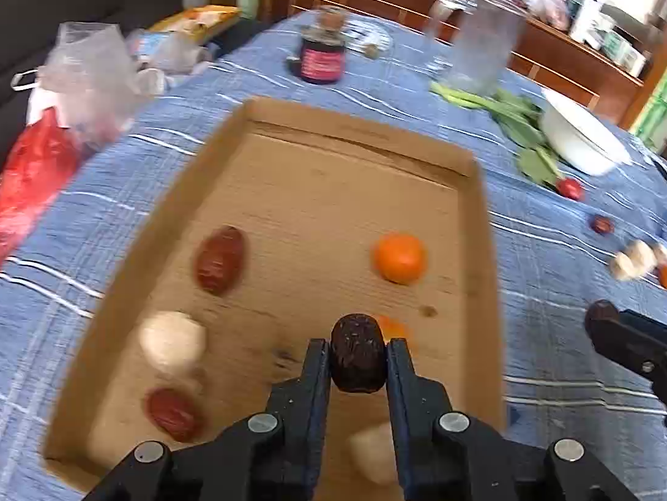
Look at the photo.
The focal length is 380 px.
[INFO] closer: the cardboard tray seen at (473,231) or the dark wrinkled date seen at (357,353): the dark wrinkled date
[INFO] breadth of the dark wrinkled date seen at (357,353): 2 centimeters
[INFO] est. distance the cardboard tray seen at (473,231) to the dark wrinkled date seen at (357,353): 19 centimeters
